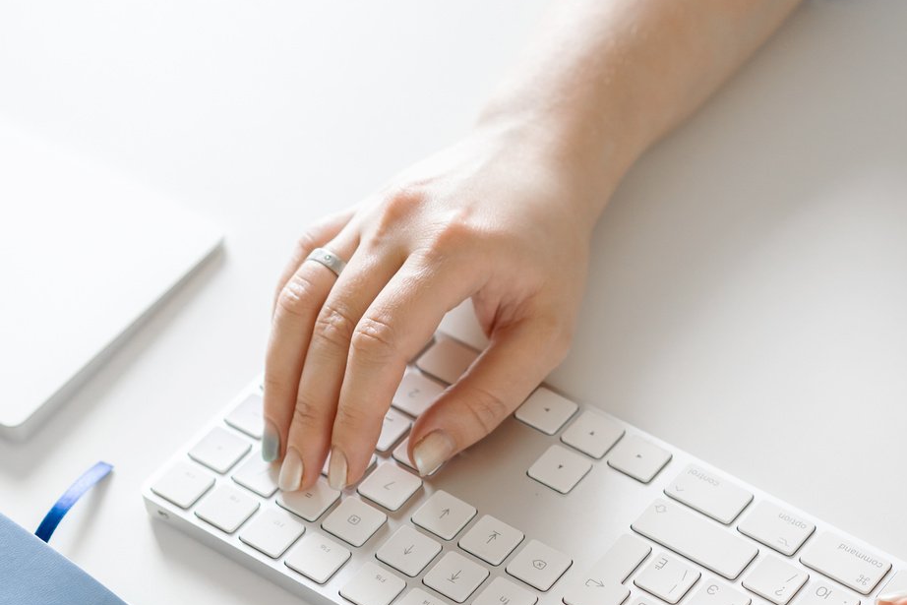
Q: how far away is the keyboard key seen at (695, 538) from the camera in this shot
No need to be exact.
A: Roughly 74 cm from the viewpoint.
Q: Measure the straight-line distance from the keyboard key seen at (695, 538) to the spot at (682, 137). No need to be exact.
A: It comes to 21 cm.
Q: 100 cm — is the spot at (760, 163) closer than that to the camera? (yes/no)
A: yes
